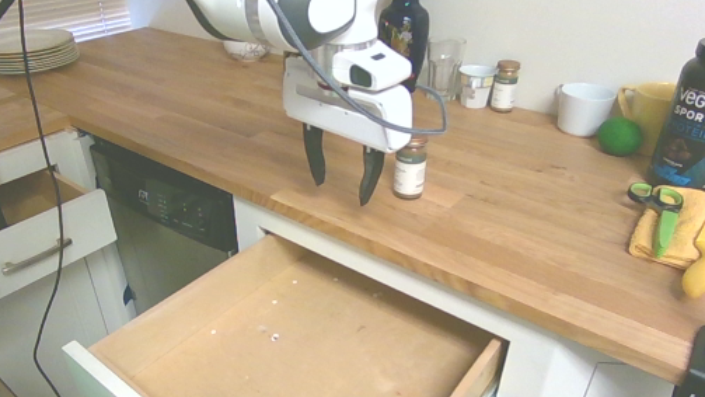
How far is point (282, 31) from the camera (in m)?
0.547
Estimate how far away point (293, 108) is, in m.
0.757
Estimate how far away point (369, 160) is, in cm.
70.5
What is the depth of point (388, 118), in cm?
63.7
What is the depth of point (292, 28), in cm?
54.4
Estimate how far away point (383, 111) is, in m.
0.637
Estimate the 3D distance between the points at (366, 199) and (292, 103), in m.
0.168
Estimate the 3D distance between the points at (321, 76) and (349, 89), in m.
0.037
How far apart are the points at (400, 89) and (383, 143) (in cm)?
6.7
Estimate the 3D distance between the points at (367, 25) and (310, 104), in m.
0.137
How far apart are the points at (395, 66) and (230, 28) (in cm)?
19.1
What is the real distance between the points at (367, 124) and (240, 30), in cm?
18.8
